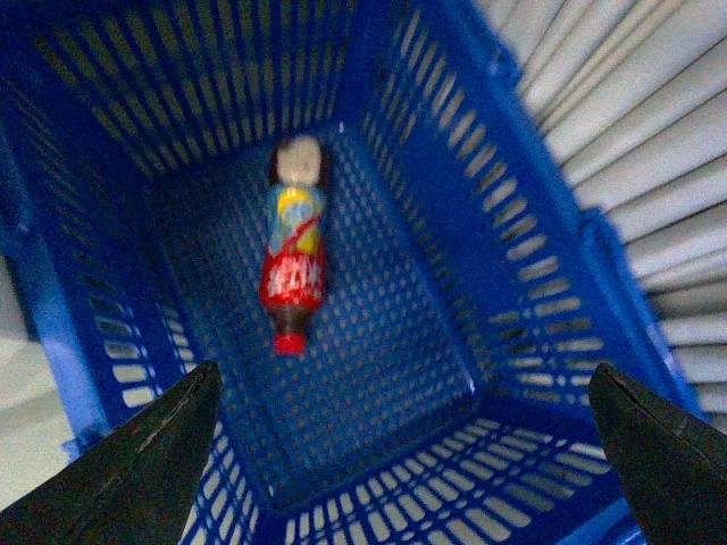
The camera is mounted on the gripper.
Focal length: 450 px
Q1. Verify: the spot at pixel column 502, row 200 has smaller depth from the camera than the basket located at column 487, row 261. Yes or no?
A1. Yes

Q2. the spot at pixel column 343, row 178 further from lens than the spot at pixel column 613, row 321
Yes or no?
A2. Yes

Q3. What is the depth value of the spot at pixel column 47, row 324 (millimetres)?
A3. 228 millimetres

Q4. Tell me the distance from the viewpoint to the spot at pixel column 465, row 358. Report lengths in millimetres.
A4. 495 millimetres

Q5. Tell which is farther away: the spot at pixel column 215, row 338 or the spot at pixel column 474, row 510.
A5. The spot at pixel column 215, row 338

